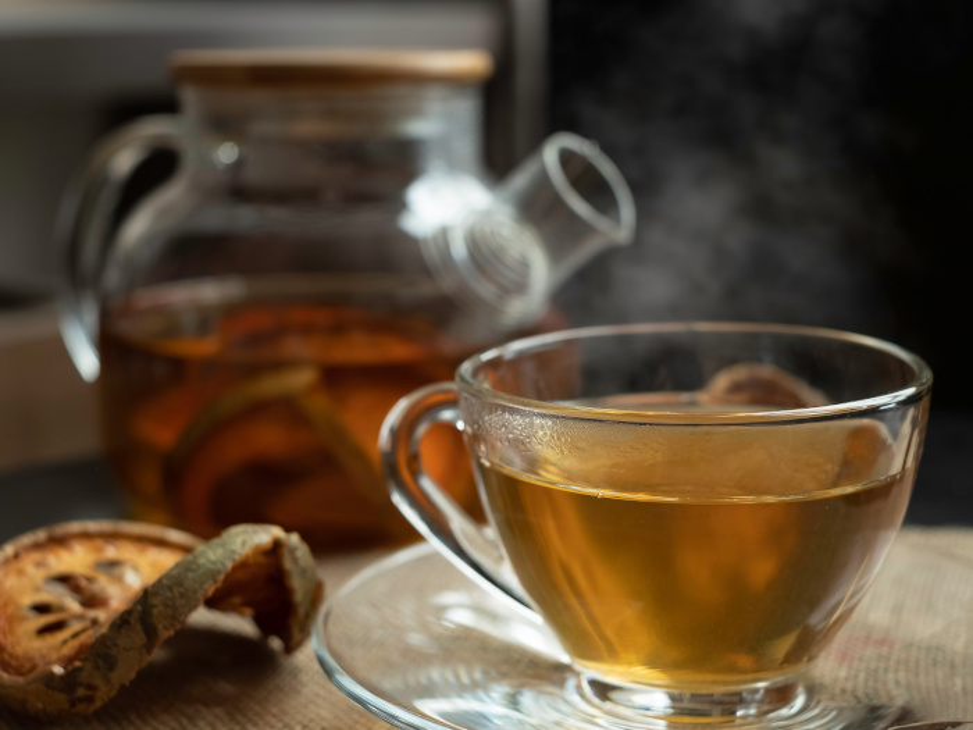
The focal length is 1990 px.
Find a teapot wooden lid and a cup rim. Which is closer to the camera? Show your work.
Teapot wooden lid: at (327, 66), depth ≈ 57.4 cm
Cup rim: at (698, 417), depth ≈ 41.7 cm
Compare the depths: 41.7 < 57.4
Closer: cup rim
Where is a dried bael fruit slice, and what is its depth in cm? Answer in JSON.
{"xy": [761, 388], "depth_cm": 49.9}
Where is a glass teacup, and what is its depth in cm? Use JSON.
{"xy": [676, 499], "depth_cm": 42.7}
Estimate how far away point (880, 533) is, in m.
0.45
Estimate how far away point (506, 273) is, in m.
0.60
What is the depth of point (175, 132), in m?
0.62
